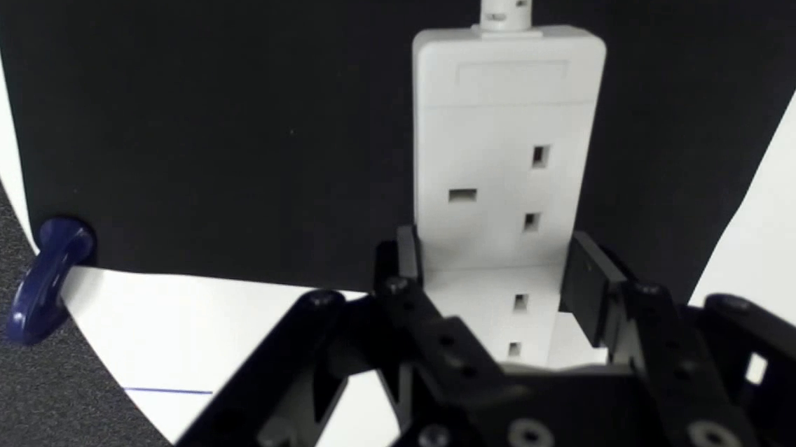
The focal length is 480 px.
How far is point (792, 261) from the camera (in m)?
0.325
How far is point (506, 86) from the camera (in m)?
0.131
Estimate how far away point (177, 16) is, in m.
0.247
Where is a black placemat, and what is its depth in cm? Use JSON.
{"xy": [205, 61], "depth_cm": 25.7}
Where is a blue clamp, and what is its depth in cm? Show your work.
Position in the image: (37, 315)
Opposite edges: (27, 345), (74, 219)
Apparent span = sqrt((74 - 27)**2 + (345 - 219)**2) = 134 px
Real span ~ 8.5 cm
Distance = focal length * real span / apparent span = 480 * 8.5 / 134 = 30.4 cm
